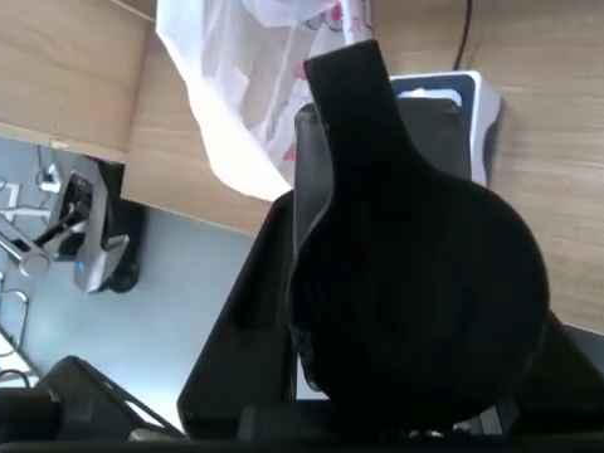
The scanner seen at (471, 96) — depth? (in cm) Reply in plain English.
The scanner seen at (471, 96) is at a depth of 32.8 centimetres.
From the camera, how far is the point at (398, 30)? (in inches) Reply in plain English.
The point at (398, 30) appears at a camera distance of 16.6 inches.
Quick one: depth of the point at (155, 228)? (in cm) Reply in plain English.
The point at (155, 228) lies at roughly 191.3 centimetres from the camera.
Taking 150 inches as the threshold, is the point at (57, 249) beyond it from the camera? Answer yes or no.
No
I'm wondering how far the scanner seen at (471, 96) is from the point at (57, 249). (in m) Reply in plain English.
The real-world distance between the point at (57, 249) and the scanner seen at (471, 96) is approximately 1.974 metres.
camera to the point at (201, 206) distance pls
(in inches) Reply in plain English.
From the viewpoint of this photo, the point at (201, 206) is 23.7 inches away.
